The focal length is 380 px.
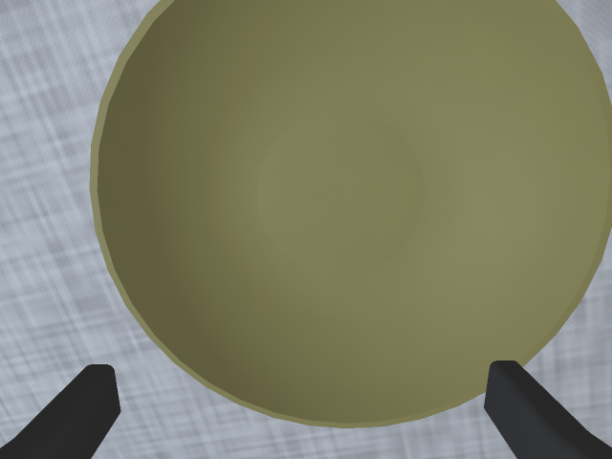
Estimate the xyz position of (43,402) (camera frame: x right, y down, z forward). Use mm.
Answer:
(-164, 108, 238)

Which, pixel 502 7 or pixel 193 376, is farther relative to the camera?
pixel 193 376

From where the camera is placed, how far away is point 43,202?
196mm

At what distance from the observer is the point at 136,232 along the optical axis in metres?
0.160

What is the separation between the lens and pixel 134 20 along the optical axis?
0.547 ft

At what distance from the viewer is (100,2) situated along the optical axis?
16.5 cm

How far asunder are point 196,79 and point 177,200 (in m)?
0.053

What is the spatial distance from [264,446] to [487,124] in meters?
0.220

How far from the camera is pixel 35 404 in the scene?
23.9 cm

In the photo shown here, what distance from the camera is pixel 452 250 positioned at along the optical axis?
180 millimetres

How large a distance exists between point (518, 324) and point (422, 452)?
121mm

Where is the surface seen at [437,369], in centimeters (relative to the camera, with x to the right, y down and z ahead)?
(6.0, 6.4, 17.3)

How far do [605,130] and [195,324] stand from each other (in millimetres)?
176

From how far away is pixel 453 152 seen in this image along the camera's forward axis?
16.9cm

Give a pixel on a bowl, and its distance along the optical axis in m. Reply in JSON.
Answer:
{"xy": [352, 196], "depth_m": 0.181}

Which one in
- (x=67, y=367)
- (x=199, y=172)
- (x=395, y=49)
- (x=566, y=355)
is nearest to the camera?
(x=395, y=49)

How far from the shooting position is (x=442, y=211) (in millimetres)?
179

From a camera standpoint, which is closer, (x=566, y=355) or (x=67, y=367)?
(x=566, y=355)
